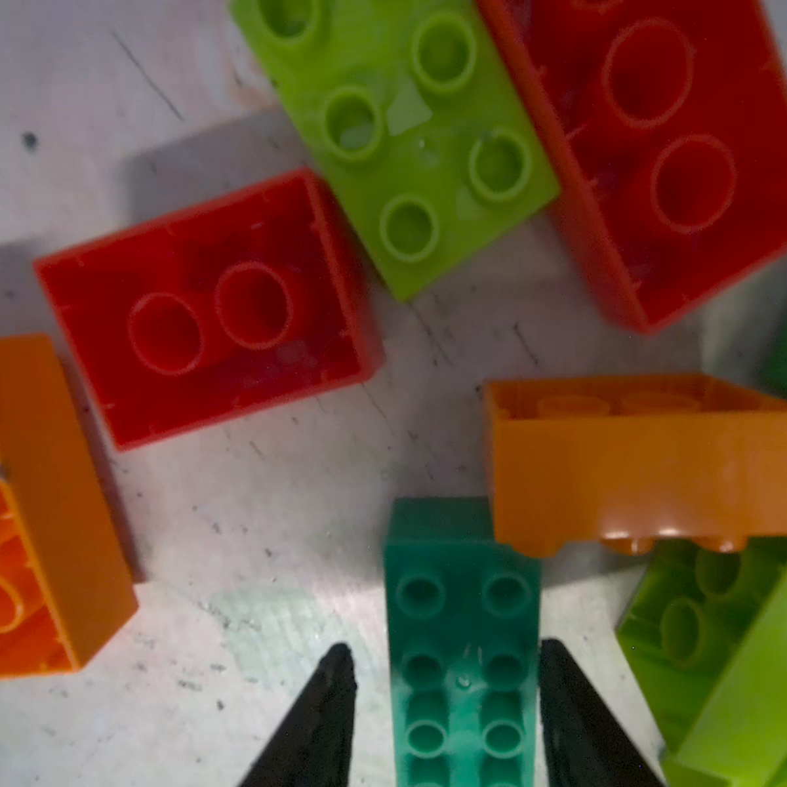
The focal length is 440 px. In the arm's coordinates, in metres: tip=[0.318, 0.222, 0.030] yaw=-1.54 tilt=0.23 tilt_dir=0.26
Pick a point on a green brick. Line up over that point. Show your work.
Green brick: pixel (460, 601)
Spot straight below the gripper: (438, 659)
Gap right in the picture ≈ 0.004 m
Gap up in the picture ≈ 0.015 m
Picture right, in the arm's axes = (cos(yaw), sin(yaw)) = (cos(-1.54), sin(-1.54)) = (0.031, -1.000)
Picture up, in the arm's axes = (-sin(yaw), cos(yaw)) = (1.000, 0.031)
Move = gap right * picture right + gap up * picture up = 0.004 * (0.031, -1.000) + 0.015 * (1.000, 0.031) = (0.015, -0.004) m
Target = tip + move = (0.318, 0.222) + (0.015, -0.004) = (0.333, 0.218) m
Length of the move = sqrt(0.015^2 + (-0.004)^2) = 0.016 m
Lined up to begin with (within 0.02 m)? 0.016 < 0.02, so yes
